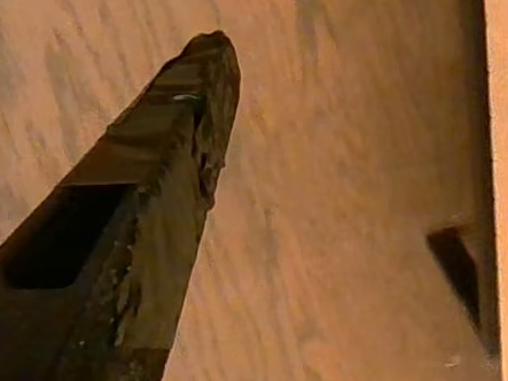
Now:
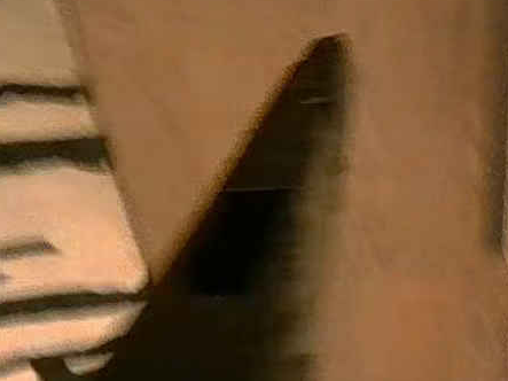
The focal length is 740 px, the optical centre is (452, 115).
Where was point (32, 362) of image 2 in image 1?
out of view
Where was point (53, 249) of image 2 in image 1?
out of view
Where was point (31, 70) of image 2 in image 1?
out of view
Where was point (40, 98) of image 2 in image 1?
out of view
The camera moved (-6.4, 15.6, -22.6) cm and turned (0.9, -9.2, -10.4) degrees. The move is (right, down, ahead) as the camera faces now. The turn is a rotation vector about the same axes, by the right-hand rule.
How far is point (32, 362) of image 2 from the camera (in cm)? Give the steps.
Same point in image 1: out of view, so can't triangulate
Depth: about 78.7 cm
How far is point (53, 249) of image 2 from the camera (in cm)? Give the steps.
Same point in image 1: out of view, so can't triangulate
Depth: about 72.0 cm
